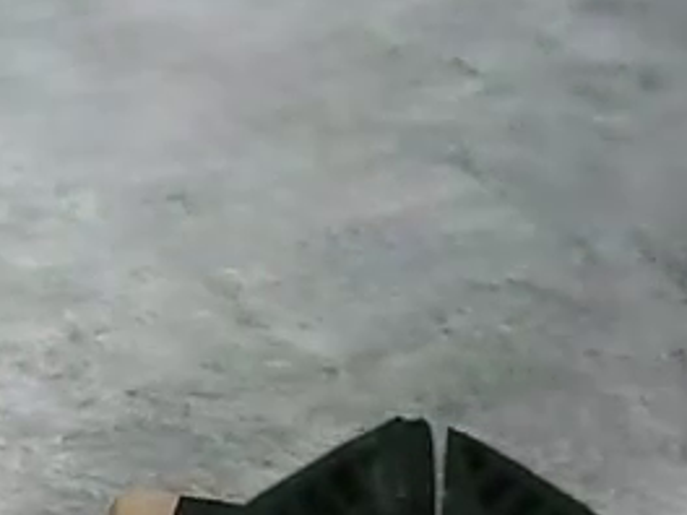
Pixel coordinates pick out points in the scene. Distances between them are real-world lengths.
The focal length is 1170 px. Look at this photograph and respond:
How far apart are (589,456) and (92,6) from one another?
110mm

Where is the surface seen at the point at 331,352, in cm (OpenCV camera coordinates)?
(-0.2, 1.6, 19.4)

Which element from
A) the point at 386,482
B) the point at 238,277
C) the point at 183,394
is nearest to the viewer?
the point at 386,482

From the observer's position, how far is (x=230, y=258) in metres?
0.185

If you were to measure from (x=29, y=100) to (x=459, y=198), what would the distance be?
0.200 feet

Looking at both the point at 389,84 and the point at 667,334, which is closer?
the point at 389,84

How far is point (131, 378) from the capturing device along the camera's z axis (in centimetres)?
21.5

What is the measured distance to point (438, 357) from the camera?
189 mm

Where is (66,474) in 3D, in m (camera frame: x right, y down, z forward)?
(-0.055, 0.044, 0.246)

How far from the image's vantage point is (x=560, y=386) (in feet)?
0.623

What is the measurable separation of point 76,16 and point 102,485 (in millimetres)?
117

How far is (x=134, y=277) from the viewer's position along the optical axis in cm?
19.4

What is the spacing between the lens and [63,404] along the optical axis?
0.227 metres

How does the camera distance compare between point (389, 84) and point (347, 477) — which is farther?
point (389, 84)

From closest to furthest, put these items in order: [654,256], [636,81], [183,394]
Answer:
1. [636,81]
2. [654,256]
3. [183,394]

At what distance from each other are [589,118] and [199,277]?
0.230 ft

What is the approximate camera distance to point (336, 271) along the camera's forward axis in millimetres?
181

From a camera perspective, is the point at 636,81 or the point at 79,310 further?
the point at 79,310

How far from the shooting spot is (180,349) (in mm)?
205

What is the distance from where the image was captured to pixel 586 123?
0.152 metres

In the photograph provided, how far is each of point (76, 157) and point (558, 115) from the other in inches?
2.80

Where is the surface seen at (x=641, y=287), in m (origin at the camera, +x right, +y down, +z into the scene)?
(0.044, 0.004, 0.171)

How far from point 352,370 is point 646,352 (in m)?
0.049
